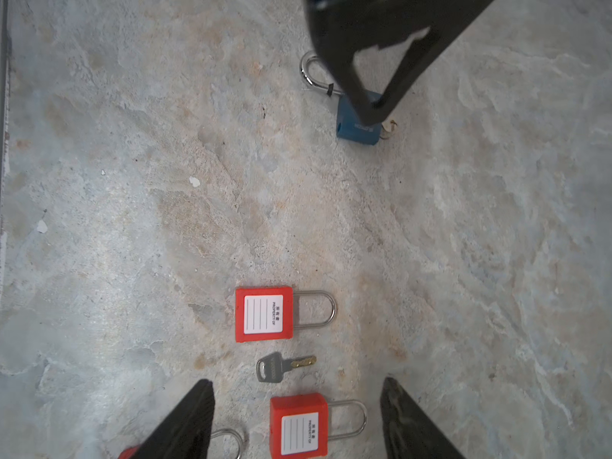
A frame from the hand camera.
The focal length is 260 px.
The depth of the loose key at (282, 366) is 21.5 centimetres.
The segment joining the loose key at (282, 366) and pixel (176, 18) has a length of 29.0 centimetres.
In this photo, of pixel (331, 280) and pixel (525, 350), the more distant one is pixel (525, 350).
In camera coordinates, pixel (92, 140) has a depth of 19.3 centimetres.
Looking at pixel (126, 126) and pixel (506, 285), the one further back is pixel (506, 285).
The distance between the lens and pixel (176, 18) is 22.2 centimetres.
